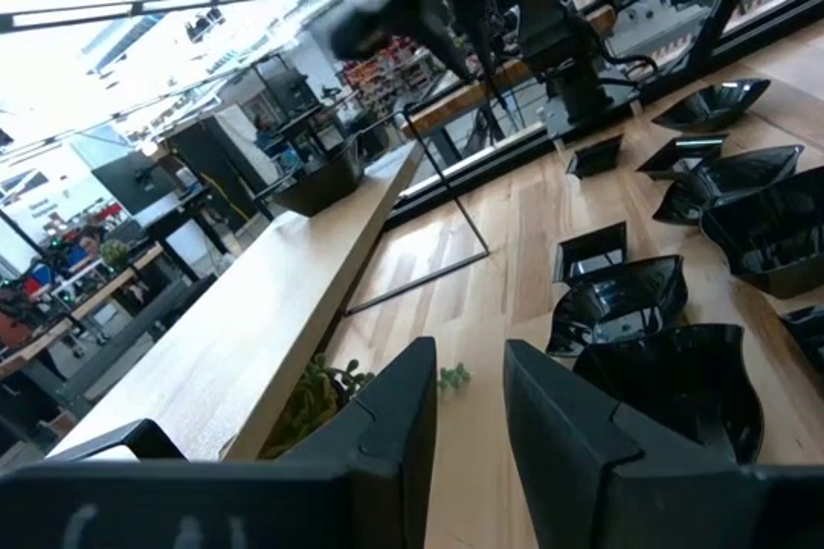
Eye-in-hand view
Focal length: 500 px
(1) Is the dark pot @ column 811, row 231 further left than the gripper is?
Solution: no
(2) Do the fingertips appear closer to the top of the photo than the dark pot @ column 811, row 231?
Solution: No.
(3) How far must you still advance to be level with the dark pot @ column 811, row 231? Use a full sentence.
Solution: The fingertips would draw level with the dark pot @ column 811, row 231 after a forward move of 22.5 centimetres.
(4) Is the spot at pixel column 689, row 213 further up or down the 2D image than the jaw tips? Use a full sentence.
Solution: The spot at pixel column 689, row 213 is further up in the 2D image.
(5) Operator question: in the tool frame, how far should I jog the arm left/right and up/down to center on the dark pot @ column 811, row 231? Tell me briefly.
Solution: You'd move 24.4 centimetres to the right and 2.7 centimetres down.
